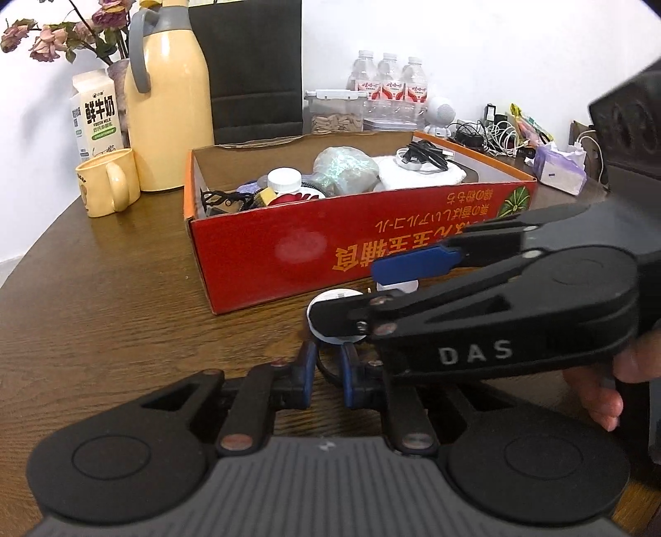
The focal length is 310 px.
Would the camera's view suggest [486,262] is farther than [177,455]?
Yes

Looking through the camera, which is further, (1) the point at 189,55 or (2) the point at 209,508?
(1) the point at 189,55

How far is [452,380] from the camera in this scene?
0.079m

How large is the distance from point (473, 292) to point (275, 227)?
0.117 m

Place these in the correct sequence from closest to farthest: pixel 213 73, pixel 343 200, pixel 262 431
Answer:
pixel 262 431 → pixel 343 200 → pixel 213 73

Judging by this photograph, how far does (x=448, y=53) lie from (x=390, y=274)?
2.508 feet

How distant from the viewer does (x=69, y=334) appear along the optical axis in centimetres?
17.2

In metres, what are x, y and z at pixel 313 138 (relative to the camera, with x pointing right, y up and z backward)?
(-0.020, 0.179, -0.375)

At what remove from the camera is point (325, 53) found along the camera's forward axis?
55.6 centimetres

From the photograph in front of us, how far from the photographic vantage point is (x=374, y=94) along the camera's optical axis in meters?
0.595

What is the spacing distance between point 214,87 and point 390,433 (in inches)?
23.40

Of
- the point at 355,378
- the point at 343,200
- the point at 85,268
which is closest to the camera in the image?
the point at 355,378

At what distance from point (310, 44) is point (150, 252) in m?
0.570

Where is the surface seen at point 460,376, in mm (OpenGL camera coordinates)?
(37, -28, -78)

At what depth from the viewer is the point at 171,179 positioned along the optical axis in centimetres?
39.8

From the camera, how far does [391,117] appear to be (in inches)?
24.78

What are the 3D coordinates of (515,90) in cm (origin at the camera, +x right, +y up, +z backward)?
(57.9, 57.7, -69.9)

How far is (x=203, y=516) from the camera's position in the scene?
0.036 m

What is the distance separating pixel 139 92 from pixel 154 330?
34.7cm

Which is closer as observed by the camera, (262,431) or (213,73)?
(262,431)

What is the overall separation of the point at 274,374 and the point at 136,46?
0.421m

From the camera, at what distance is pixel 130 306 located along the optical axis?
0.202m

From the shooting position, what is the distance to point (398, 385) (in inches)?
3.39
